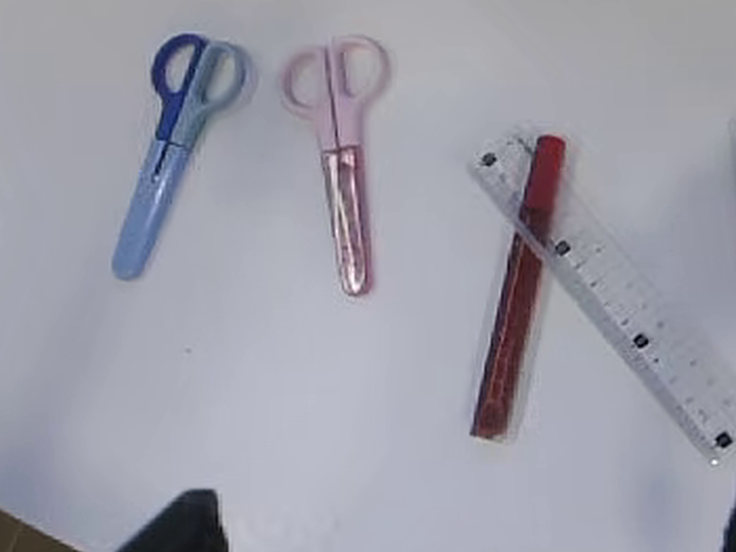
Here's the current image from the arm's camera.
Q1. Would you say the surface at x=342, y=368 lies more than 20 centimetres from where the camera is?
[A] No
[B] Yes
A1. B

Q2. Find the depth of the surface at x=336, y=548.
[A] 185 centimetres
[B] 44 centimetres
[C] 91 centimetres
A2. B

Q3. What depth would a depth sensor at the camera report for the surface at x=533, y=229?
[A] 43 centimetres
[B] 29 centimetres
A3. A

